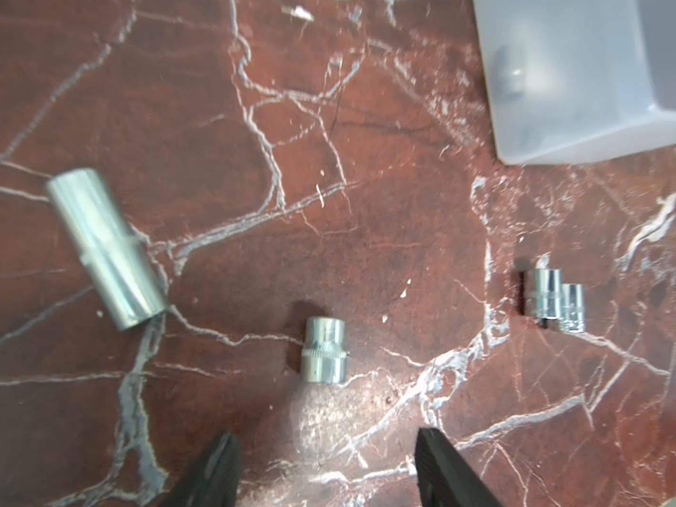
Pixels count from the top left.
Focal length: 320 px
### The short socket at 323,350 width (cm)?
Approximately 1.7 cm.

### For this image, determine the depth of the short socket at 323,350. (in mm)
Approximately 123 mm.

